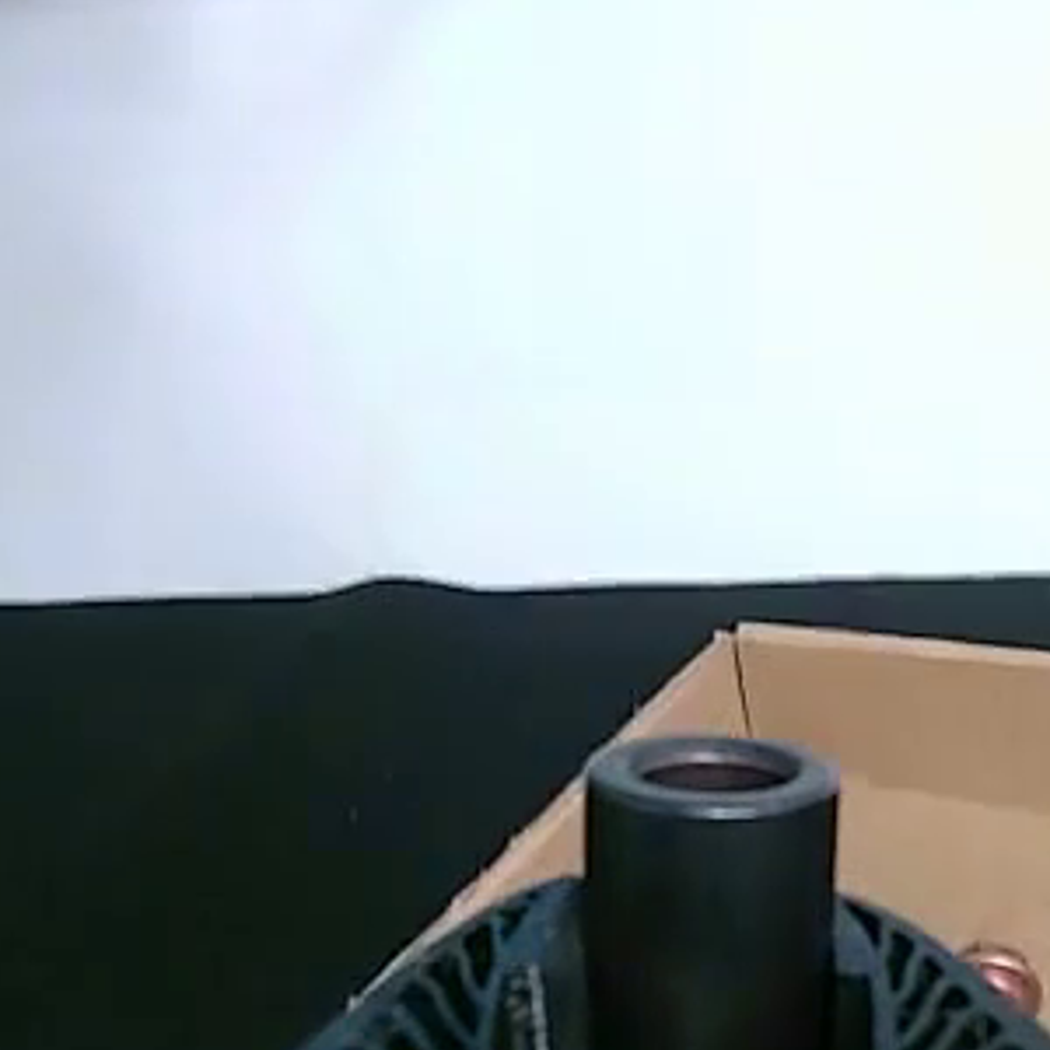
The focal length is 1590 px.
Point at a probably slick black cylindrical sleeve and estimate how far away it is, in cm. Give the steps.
Position in the image: (705, 841)
Edges: (592, 995), (826, 1003)
Size in the image = √((826 - 592)² + (1003 - 995)²) = 234 px
Actual size ≈ 1.8 cm
Distance = focal length × actual size / size in the image = 1590 × 1.8 / 234 = 12.2 cm
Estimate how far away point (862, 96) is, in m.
0.425
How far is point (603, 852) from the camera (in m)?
0.122
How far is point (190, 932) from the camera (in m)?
0.406
